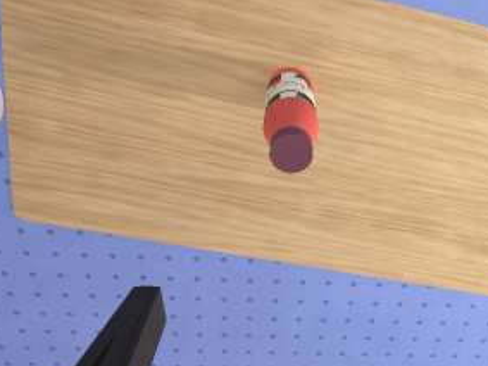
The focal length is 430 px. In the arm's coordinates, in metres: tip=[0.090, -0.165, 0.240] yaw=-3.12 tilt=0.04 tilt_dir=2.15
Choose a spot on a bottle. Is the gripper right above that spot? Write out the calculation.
Bottle: at (290, 119)
Going straight down, the gripper lands at: (301, 11)
Error right in the picture ≈ -0.011 m
Error up in the picture ≈ -0.055 m
Picture right, in the arm's axes = (cos(yaw), sin(yaw)) = (cos(-3.12), sin(-3.12)) = (-1.000, -0.022)
Picture up, in the arm's axes = (-sin(yaw), cos(yaw)) = (0.022, -1.000)
Move = error right * picture right + error up * picture up = -0.011 * (-1.000, -0.022) + (-0.055) * (0.022, -1.000) = (0.010, 0.055) m
New position = tip + move = (0.090, -0.165) + (0.010, 0.055) = (0.100, -0.110) m
Distance to move = sqrt(0.010^2 + 0.055^2) = 0.056 m
Lined up (within 0.02 m)? 0.056 >= 0.02, so no
